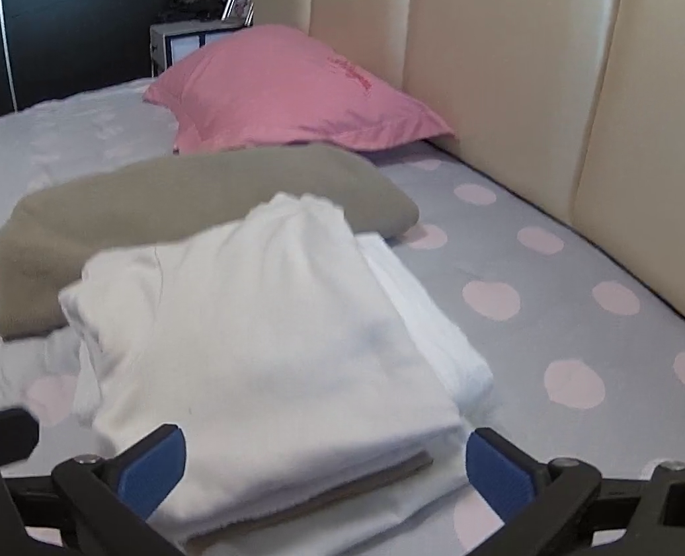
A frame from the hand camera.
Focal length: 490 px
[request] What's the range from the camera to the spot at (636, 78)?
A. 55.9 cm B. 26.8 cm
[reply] A.
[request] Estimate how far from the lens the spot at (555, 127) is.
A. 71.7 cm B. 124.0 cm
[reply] A.
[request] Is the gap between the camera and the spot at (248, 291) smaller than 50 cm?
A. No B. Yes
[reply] B.
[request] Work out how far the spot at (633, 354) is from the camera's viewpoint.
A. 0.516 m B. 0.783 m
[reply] A.
